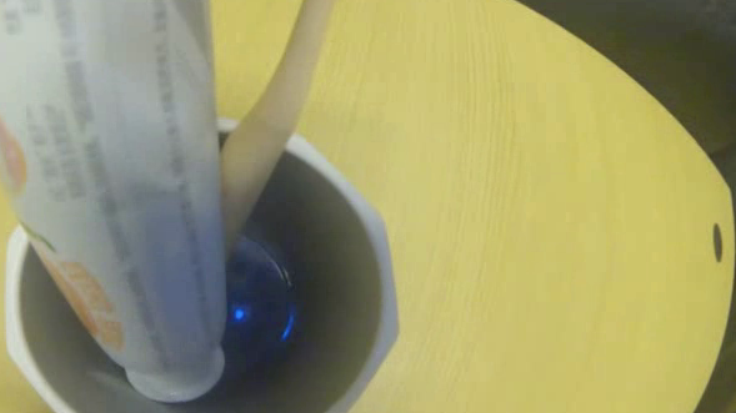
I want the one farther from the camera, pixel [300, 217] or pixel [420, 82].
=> pixel [420, 82]
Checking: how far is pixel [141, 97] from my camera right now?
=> 3.9 cm
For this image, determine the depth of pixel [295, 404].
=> 8.2 cm
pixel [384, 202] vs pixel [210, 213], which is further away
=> pixel [384, 202]
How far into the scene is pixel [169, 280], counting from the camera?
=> 5.7 cm
